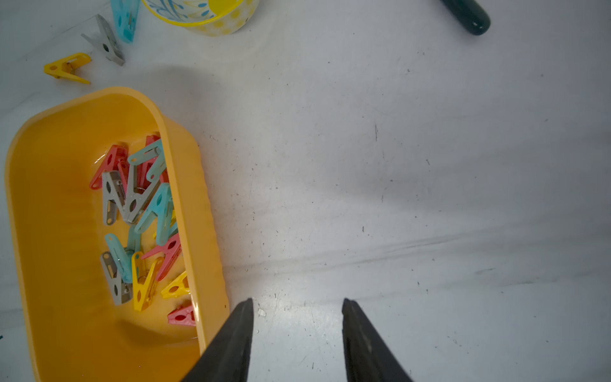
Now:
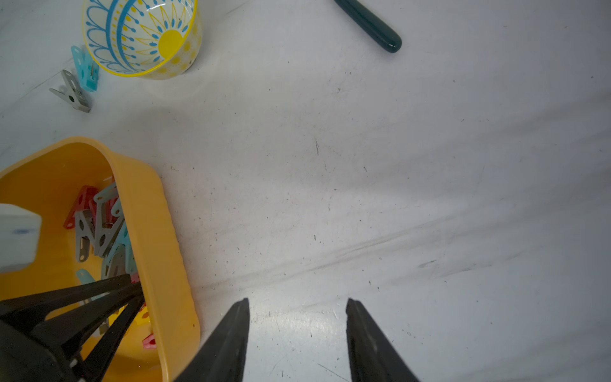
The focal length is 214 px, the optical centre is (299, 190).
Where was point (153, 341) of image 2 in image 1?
[179, 317]
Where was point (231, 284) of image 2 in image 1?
[266, 268]
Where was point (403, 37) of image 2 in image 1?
[491, 17]
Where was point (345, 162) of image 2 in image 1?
[406, 152]
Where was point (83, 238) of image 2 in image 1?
[110, 201]
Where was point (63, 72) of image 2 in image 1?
[98, 17]
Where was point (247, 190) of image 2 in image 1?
[292, 169]
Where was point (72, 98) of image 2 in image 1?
[106, 47]
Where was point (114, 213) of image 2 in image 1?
[149, 178]
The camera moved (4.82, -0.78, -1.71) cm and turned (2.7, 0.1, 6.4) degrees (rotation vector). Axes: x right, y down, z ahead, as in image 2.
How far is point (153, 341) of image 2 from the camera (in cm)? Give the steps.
Same point in image 1: (179, 317)
Lens distortion: small, but non-square pixels can throw off triangulation
Depth ≈ 23.0 cm
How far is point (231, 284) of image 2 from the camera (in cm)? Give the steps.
Same point in image 1: (266, 268)
Lens distortion: small, but non-square pixels can throw off triangulation
Depth ≈ 23.0 cm
